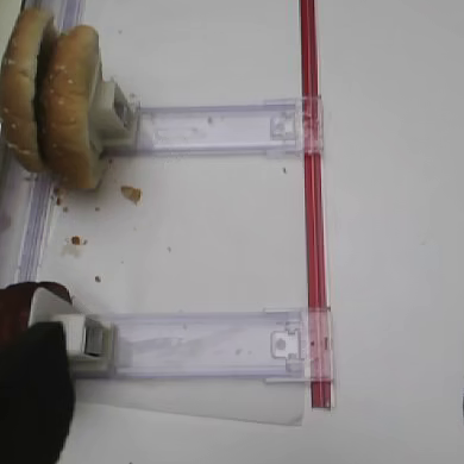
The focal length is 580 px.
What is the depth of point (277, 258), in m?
0.329
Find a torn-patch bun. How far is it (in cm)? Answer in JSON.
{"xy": [35, 32], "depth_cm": 28.8}
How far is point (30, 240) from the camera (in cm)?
34.0
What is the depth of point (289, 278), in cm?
32.4
